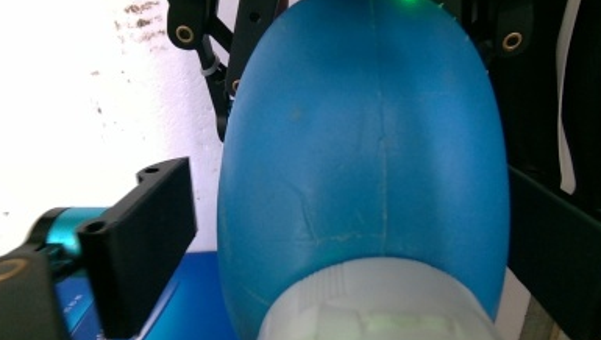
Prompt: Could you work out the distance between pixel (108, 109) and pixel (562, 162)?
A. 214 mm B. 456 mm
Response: B

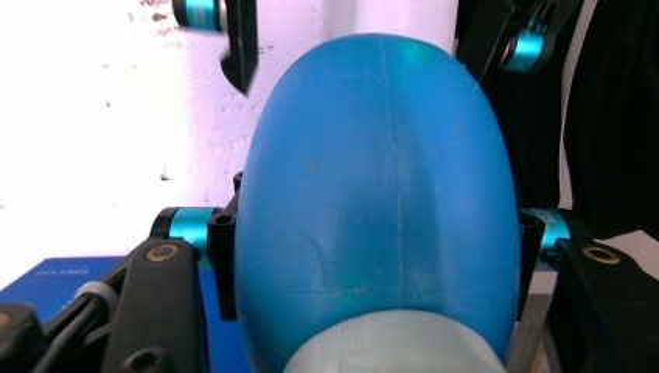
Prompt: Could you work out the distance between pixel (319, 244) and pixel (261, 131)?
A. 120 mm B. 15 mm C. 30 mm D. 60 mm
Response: C

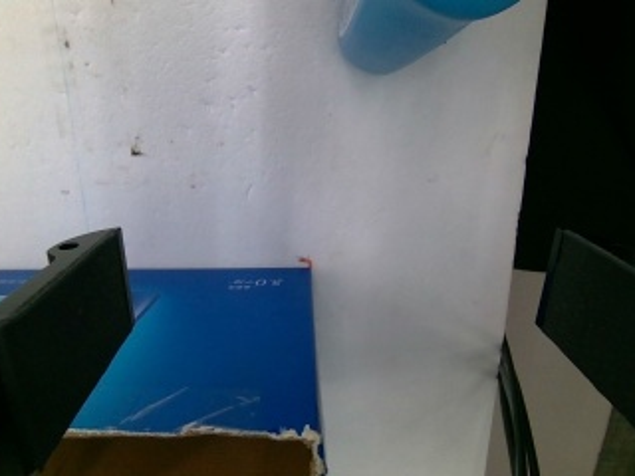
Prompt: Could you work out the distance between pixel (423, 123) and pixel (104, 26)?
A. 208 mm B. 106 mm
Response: A

